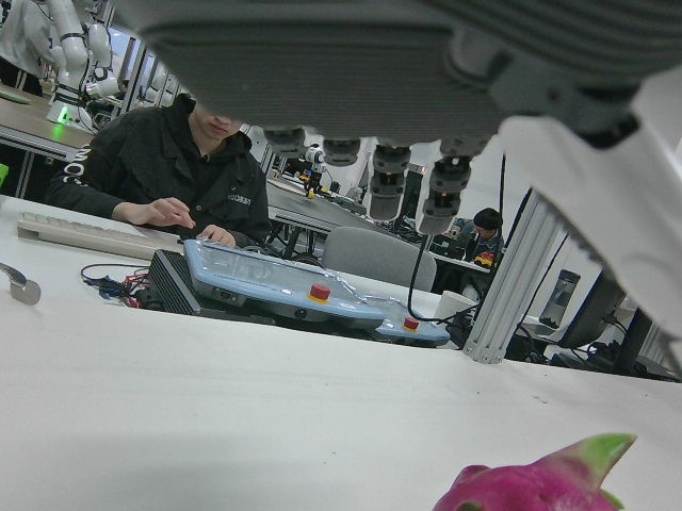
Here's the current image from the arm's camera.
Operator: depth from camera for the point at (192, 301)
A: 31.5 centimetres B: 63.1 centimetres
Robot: B
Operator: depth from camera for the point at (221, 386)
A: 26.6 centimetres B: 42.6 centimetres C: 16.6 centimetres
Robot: B
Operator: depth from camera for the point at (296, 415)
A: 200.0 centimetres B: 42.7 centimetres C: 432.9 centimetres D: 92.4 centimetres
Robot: B
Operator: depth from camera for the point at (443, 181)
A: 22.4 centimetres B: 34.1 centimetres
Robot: A
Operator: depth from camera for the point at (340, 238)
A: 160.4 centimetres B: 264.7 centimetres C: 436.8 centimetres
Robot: A
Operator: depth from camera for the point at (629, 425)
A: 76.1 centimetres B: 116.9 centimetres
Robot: A
